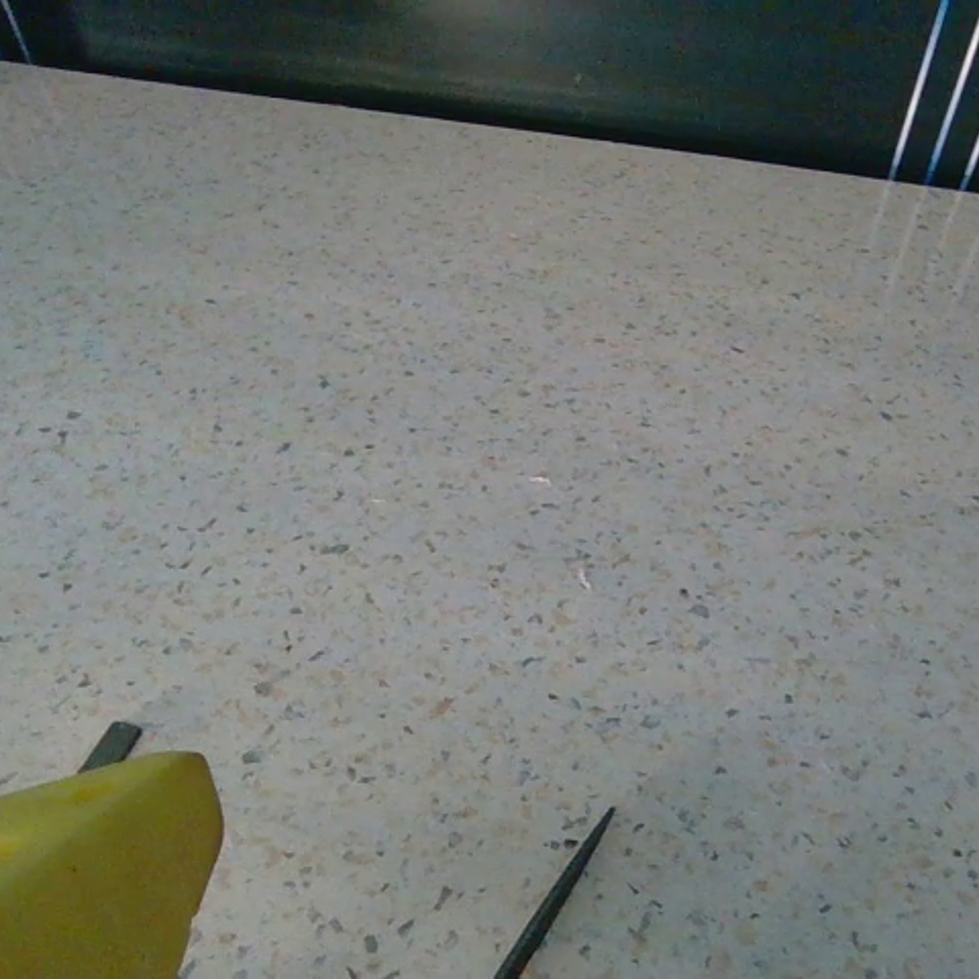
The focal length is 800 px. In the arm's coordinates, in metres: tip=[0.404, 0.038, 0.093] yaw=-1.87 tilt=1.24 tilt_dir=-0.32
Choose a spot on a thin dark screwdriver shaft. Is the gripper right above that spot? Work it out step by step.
Thin dark screwdriver shaft: at (547, 914)
Going straight down, the gripper lands: below the image
Offset right in the image ≈ -0.008 m
Offset up in the image ≈ 0.012 m
Image right, in the arm's axes = (cos(yaw), sin(yaw)) = (cos(-1.87), sin(-1.87)) = (-0.295, -0.956)
Image up, in the arm's axes = (-sin(yaw), cos(yaw)) = (0.956, -0.295)
Move = offset right × image right + offset up × image up = -0.008 × (-0.295, -0.956) + 0.012 × (0.956, -0.295) = (0.014, 0.004) m
Target = tip + move = (0.404, 0.038) + (0.014, 0.004) = (0.418, 0.042) m
Length of the move = √(0.014² + 0.004²) = 0.015 m
Lined up (within 0.02 m)? 0.015 < 0.02, so yes
